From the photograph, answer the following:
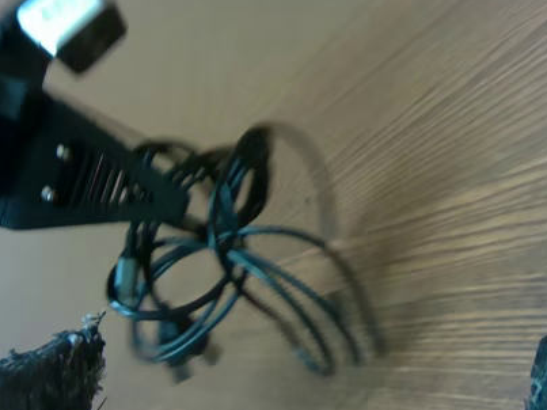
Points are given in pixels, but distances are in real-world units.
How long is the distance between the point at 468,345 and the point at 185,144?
910mm

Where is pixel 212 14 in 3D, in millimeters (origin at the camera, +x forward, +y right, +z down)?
(702, -95, -301)

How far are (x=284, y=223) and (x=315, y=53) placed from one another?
1.067 ft

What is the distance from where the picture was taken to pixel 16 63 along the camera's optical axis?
0.24 metres

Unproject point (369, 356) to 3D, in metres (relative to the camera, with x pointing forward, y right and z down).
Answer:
(0.304, 0.068, 0.105)

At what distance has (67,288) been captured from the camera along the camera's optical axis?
3.116 ft

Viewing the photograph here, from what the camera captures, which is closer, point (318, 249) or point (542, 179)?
point (542, 179)

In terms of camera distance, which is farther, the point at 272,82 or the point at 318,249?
the point at 272,82

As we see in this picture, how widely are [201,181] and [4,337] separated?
2.634 ft

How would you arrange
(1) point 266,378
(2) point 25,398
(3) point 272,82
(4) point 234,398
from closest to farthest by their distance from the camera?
1. (2) point 25,398
2. (1) point 266,378
3. (4) point 234,398
4. (3) point 272,82

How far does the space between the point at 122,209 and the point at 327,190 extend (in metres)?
0.27

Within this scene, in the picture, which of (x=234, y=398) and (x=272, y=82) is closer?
(x=234, y=398)

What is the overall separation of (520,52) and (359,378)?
0.26 metres

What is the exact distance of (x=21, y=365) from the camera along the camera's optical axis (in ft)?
0.26

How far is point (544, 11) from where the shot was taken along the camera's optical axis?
0.29 m

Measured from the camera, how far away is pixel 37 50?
0.25 meters

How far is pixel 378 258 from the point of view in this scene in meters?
0.34

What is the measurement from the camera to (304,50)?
0.71m

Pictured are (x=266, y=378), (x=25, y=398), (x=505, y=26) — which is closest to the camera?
(x=25, y=398)

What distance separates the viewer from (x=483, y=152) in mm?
285

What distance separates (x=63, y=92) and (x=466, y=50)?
917mm

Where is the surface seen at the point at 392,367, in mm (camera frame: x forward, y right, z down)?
(281, 78, 105)

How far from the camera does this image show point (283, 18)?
26.28 inches
